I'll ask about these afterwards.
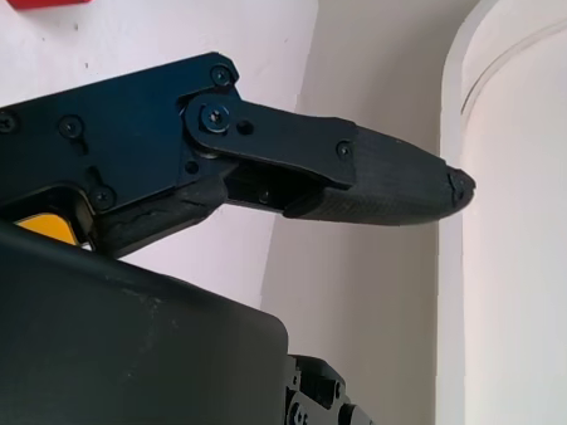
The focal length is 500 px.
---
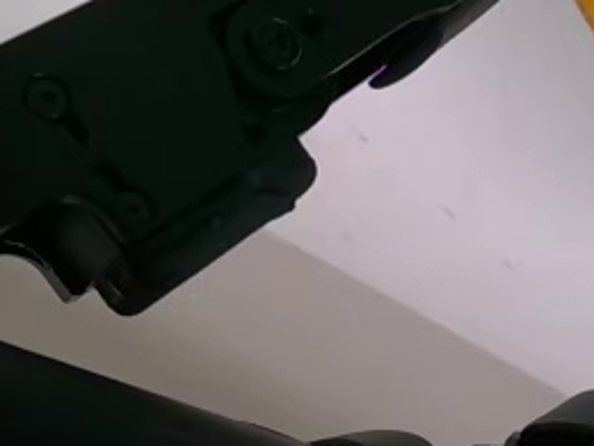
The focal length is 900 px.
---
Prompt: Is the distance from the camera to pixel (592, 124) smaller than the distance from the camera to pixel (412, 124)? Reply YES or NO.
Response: YES

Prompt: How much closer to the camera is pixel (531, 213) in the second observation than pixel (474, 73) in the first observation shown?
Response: 62.6 centimeters

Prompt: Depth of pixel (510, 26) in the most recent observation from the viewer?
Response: 30.0 centimeters

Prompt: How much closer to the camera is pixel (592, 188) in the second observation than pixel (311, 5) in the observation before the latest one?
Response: 59.7 centimeters

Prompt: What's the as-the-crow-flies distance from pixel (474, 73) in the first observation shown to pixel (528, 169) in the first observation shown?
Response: 22.8 centimeters

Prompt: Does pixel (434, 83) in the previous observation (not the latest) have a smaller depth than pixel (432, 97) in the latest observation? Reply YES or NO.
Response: NO

